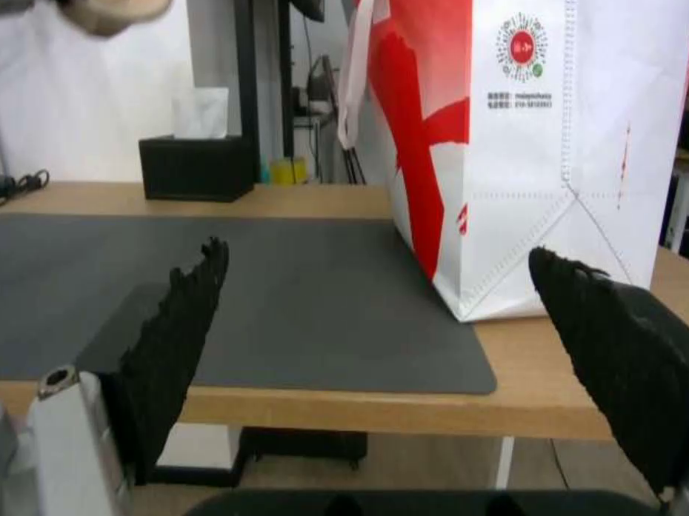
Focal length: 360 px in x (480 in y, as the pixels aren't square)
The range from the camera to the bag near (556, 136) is 0.32 metres.
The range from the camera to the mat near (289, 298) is 0.40 metres.
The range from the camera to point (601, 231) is 0.33 metres.
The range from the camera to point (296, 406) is 0.28 metres.
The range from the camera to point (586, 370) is 0.10 metres.
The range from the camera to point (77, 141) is 0.91 metres.
